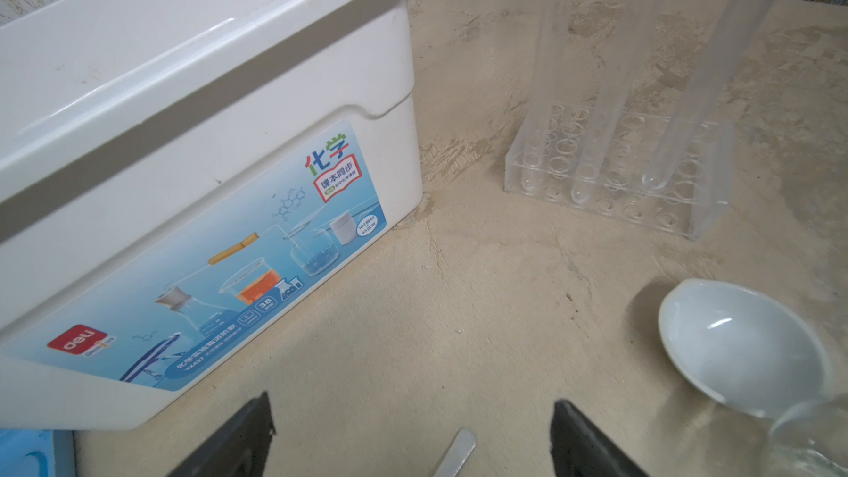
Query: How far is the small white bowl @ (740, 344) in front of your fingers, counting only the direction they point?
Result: 2.5 inches.
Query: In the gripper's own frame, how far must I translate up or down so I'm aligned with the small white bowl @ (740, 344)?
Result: Down 1.4 inches.
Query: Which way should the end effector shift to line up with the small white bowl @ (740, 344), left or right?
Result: Right.
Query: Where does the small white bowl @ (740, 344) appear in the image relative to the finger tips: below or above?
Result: Above.
